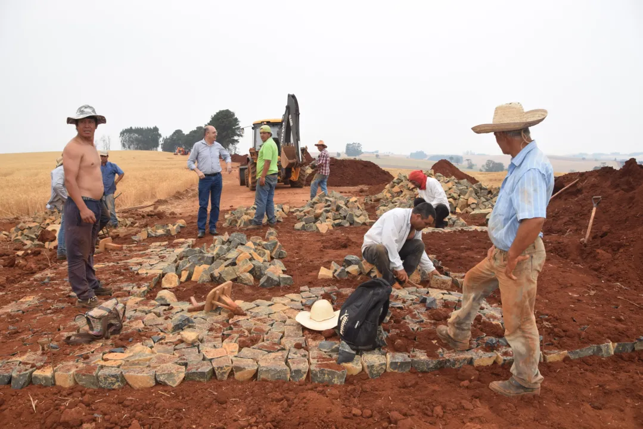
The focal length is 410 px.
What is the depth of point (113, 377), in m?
2.957
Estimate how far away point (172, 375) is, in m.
2.992
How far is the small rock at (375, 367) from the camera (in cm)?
315.8
